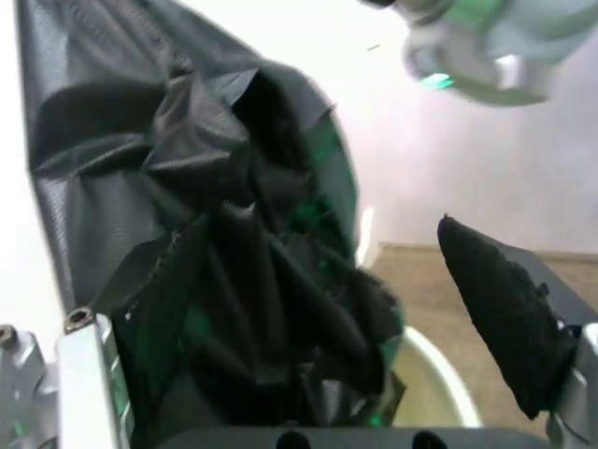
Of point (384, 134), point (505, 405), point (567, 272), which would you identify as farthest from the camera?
point (384, 134)

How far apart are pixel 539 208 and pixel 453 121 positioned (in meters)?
0.22

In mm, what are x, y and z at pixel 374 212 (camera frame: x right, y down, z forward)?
(234, -33, 927)

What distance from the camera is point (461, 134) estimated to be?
67.6 centimetres

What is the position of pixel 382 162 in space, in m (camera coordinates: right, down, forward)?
(0.235, -0.134, 0.838)

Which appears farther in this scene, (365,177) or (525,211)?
(365,177)

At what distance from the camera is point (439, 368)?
0.812ft

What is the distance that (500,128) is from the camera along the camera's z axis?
62.3 centimetres

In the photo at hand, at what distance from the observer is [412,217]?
843mm

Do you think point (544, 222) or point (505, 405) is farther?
point (544, 222)

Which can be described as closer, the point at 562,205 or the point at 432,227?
the point at 562,205

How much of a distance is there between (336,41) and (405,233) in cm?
47.9

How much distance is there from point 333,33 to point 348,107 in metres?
0.20

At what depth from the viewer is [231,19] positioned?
0.63 meters

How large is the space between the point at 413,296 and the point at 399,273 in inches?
3.55

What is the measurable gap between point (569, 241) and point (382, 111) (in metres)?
0.45

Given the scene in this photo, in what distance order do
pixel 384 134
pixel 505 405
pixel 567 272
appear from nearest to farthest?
pixel 505 405, pixel 567 272, pixel 384 134

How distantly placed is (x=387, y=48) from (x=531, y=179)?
0.37 m

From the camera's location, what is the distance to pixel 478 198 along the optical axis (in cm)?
70.6

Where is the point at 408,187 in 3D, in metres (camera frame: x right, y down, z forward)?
(0.299, -0.080, 0.815)

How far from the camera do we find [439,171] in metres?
0.74

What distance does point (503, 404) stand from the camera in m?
0.48

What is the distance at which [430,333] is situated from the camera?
0.65 metres
